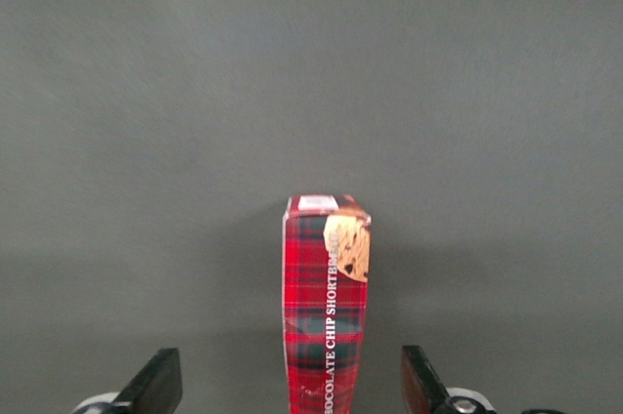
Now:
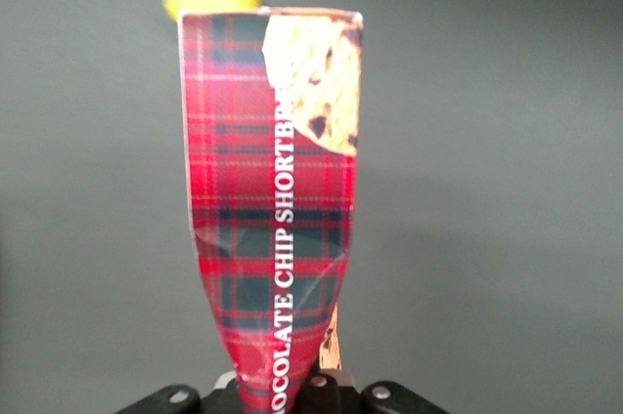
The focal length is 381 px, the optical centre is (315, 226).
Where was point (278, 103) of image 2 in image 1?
moved
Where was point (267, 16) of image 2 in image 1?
moved
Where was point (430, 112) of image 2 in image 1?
[407, 31]
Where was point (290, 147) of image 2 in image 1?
moved
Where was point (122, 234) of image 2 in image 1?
out of view
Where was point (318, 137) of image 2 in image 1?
moved
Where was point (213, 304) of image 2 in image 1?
moved
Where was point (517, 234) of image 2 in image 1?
[553, 202]
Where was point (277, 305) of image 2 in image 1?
moved
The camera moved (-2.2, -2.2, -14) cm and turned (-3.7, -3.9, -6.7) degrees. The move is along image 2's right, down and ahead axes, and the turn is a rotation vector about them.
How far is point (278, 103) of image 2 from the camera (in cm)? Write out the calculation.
In image 1: it moved, so can't triangulate
Estimated depth ≈ 8.3 cm
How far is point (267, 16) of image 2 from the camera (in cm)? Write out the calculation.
In image 1: it moved, so can't triangulate
Estimated depth ≈ 7.9 cm
